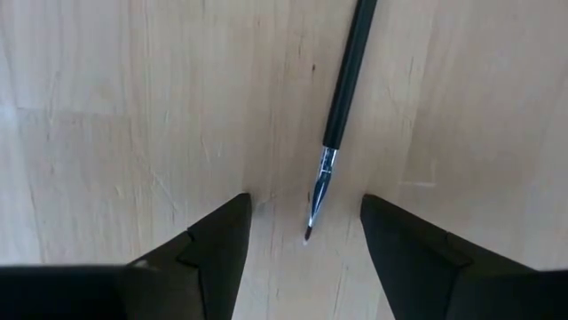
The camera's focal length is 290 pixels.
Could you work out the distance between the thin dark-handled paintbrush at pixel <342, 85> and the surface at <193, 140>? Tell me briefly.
roughly 4.7 centimeters
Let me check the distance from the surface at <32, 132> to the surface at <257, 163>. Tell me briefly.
roughly 7.0 centimeters
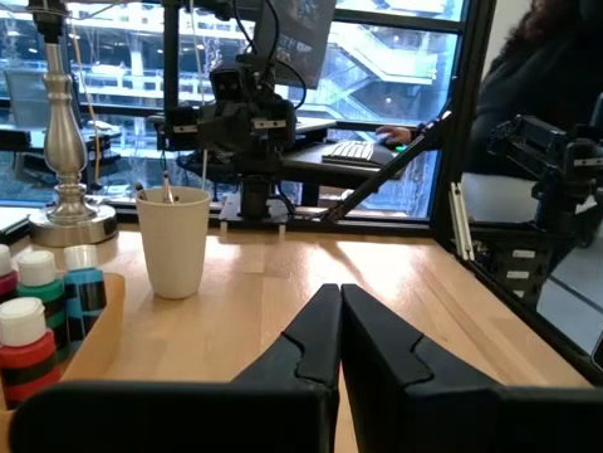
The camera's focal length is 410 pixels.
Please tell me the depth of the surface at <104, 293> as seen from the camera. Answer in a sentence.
I'd say 37.2 centimeters.
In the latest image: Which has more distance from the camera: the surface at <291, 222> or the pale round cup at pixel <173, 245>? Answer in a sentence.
I'd go with the surface at <291, 222>.
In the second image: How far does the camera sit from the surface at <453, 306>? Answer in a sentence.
It's 53.0 centimeters away.
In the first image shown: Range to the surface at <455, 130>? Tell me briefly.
Approximately 8.6 centimeters.
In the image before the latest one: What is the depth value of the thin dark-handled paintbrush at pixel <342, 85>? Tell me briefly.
Depth: 8.1 centimeters.
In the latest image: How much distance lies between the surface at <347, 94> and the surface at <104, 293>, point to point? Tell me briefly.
Straight line: 338.8 centimeters.
